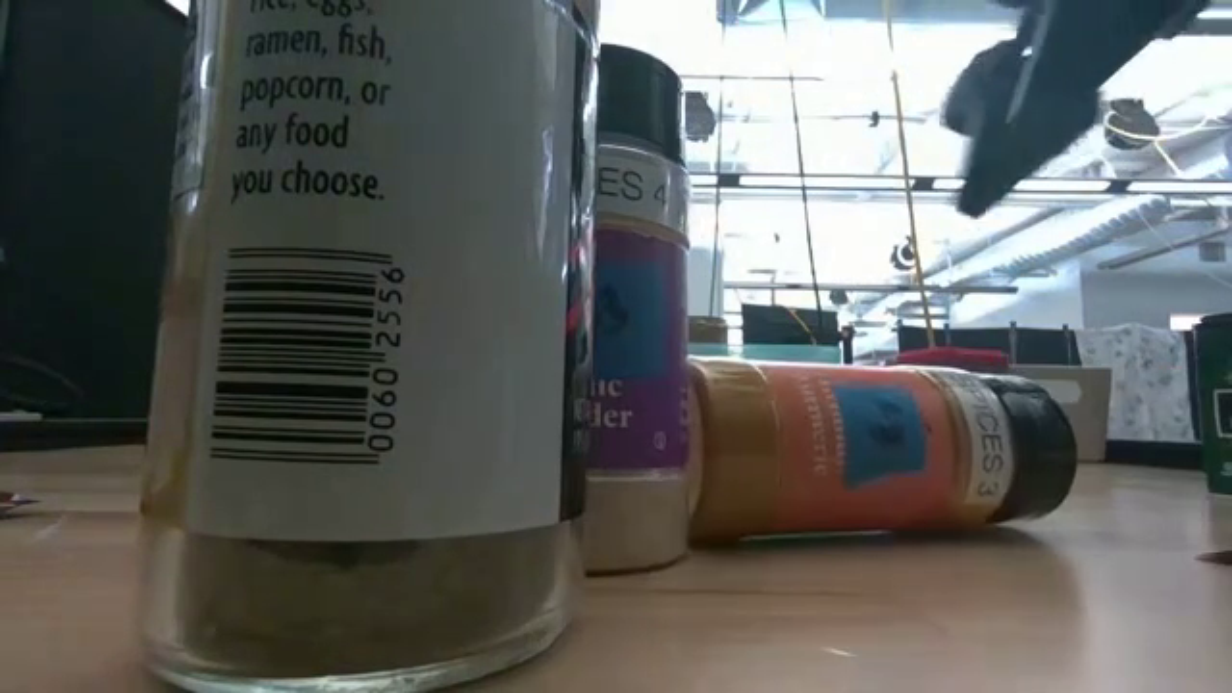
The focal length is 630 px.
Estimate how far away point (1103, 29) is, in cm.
19.2
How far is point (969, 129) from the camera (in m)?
0.32
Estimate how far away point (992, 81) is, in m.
0.28
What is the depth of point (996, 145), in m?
0.26
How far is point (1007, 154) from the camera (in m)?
0.26
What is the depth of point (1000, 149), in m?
0.26
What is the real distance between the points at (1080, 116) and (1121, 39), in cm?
8.3
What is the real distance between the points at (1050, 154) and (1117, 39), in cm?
7.4
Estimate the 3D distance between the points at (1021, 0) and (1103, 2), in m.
0.09
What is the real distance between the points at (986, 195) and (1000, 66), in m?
0.07
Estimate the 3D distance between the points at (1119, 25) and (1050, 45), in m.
0.02
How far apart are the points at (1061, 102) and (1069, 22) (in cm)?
2.5
